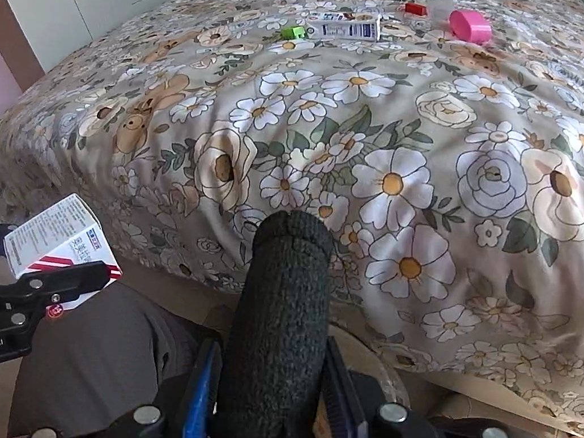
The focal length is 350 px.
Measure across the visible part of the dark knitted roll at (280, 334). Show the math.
Physical size ≈ 2.9 cm
Edges: (232, 325), (325, 344)
Size in pixels = √((325 − 232)² + (344 − 325)²) = 95 px
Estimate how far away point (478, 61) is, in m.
0.357
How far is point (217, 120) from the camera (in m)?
0.358
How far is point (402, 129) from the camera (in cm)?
28.4
